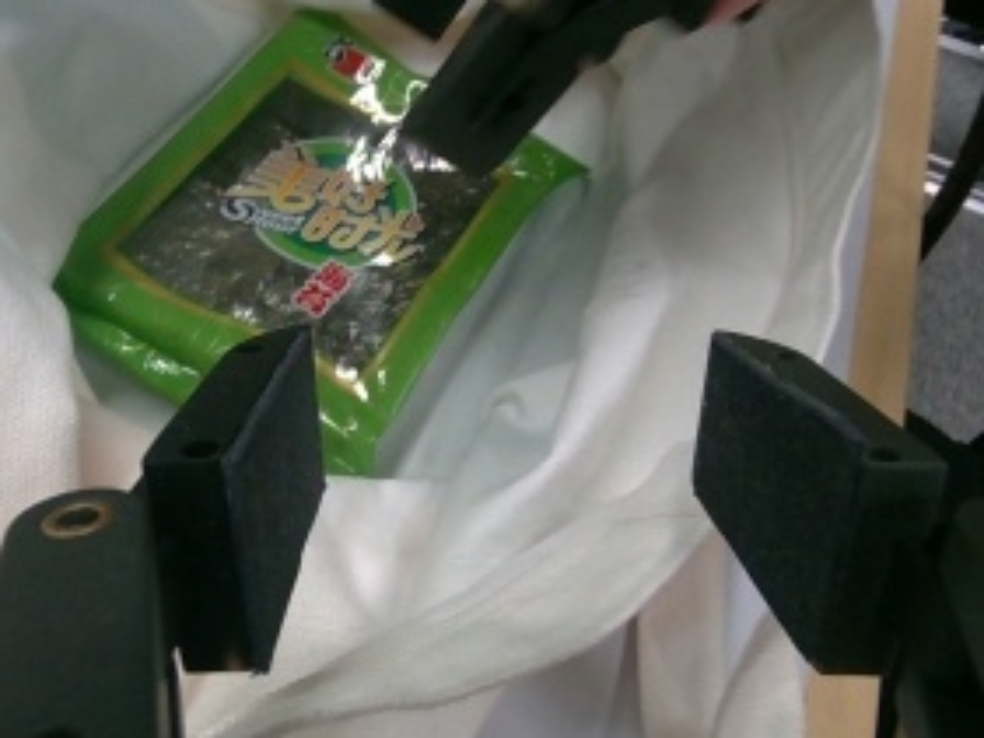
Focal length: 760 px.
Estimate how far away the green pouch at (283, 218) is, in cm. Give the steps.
True size ≈ 10.2 cm
Opposite edges: (172, 141), (445, 331)
Size in pixels = √((445 - 172)² + (331 - 141)²) = 333 px
Depth = focal length · true size / size in pixels = 760 · 10.2 / 333 = 23.3 cm
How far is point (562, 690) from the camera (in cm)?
19.8
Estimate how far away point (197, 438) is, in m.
0.080
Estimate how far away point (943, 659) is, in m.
0.073
